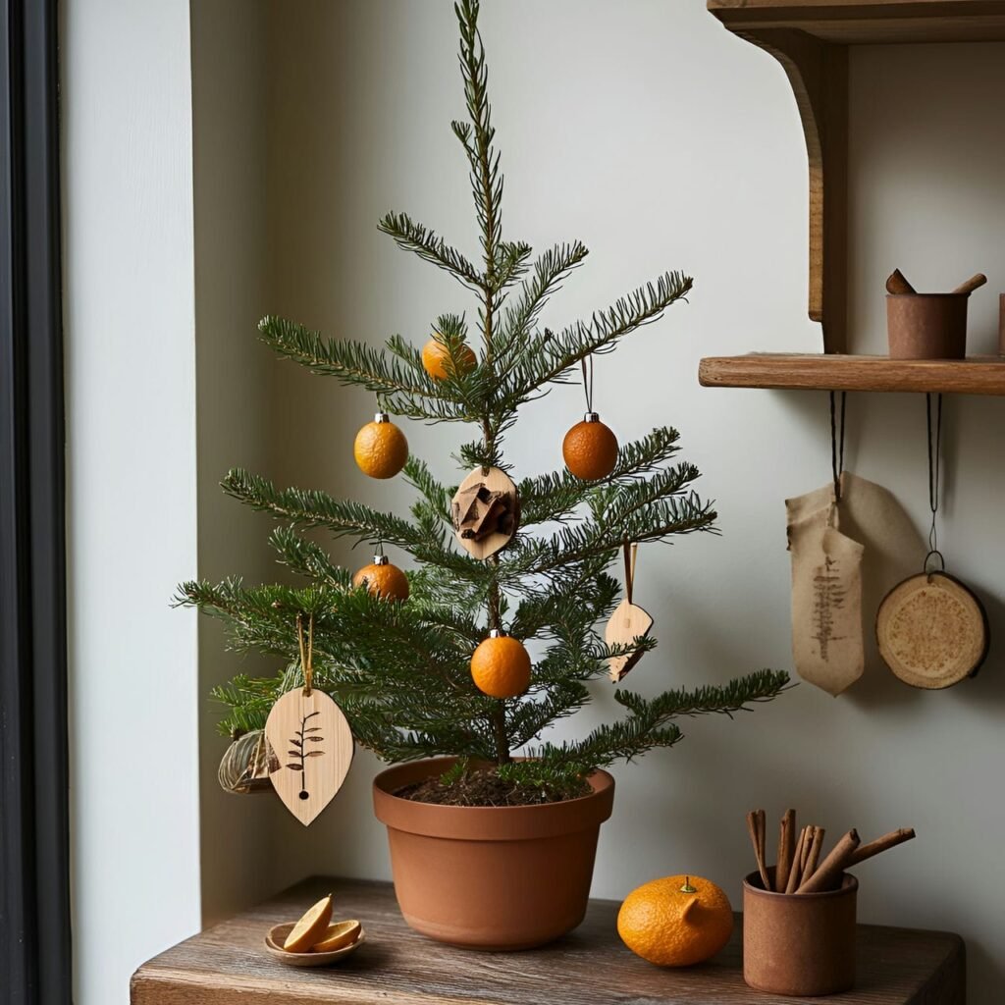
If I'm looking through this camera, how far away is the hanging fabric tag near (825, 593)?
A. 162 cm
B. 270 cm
A.
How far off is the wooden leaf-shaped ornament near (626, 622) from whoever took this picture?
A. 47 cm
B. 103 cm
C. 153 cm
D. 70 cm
C.
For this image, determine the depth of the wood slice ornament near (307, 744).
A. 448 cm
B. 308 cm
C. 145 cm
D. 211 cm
C.
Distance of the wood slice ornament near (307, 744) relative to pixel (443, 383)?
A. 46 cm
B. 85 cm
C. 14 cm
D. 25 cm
D.
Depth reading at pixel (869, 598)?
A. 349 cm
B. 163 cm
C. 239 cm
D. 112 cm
B.
